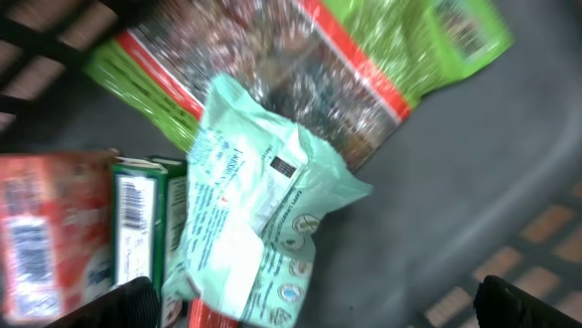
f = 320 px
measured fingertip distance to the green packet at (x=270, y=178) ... 5 cm
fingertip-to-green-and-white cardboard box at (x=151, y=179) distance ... 10 cm
